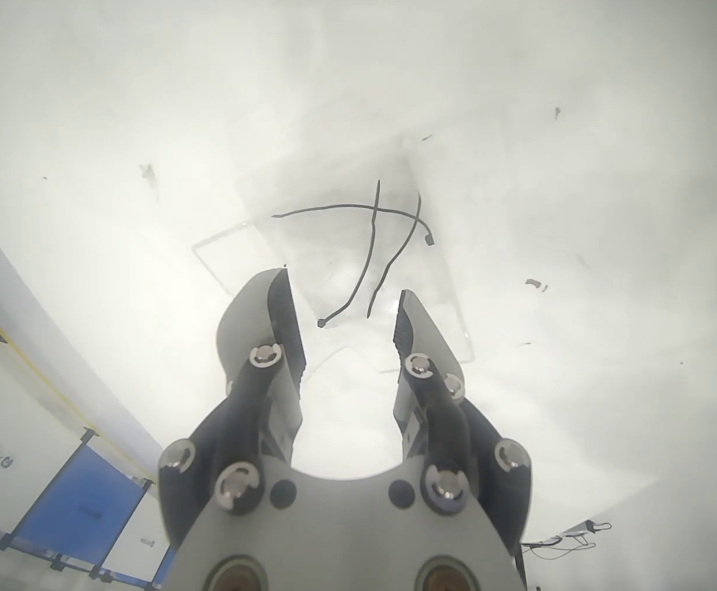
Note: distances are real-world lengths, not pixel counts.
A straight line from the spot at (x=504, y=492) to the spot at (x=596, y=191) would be twelve centimetres long.
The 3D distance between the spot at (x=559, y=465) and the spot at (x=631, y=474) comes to seven centimetres.
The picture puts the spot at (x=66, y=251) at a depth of nineteen centimetres.
